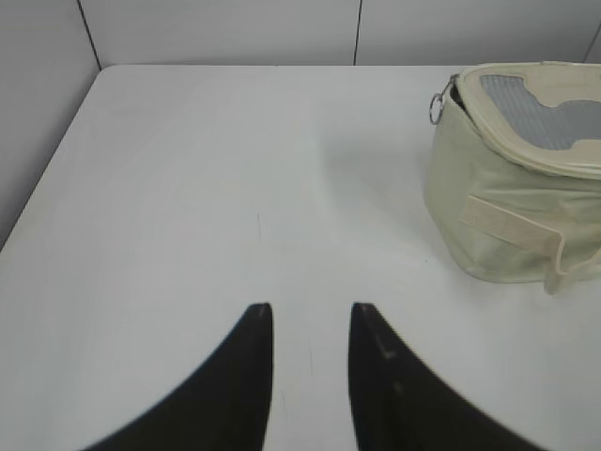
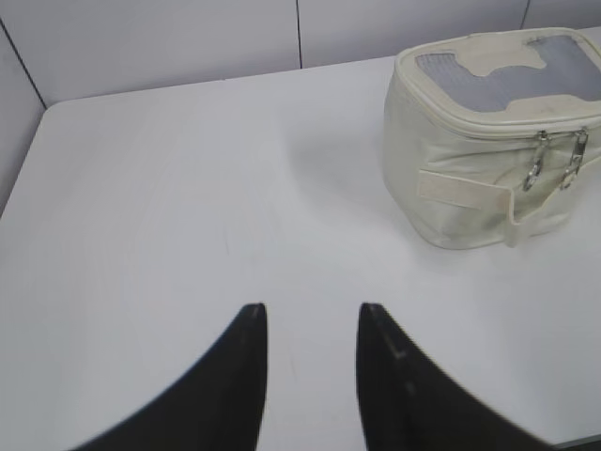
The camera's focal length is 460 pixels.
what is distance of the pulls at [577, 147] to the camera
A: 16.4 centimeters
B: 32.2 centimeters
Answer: B
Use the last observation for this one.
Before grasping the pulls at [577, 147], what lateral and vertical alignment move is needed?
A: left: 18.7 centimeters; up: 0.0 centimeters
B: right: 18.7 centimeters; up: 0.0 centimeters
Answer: B
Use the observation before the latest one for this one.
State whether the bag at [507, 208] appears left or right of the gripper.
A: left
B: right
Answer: B
